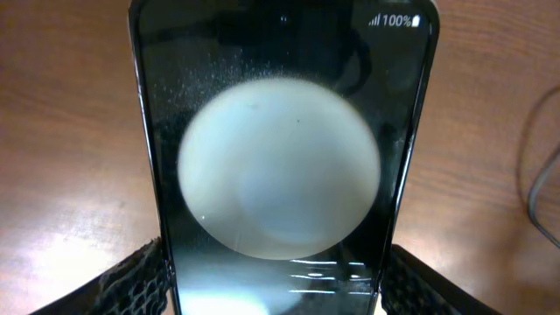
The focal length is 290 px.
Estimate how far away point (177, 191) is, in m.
0.08
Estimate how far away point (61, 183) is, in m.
0.34
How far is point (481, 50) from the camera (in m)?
0.31
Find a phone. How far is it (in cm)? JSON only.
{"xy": [327, 276], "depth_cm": 9.1}
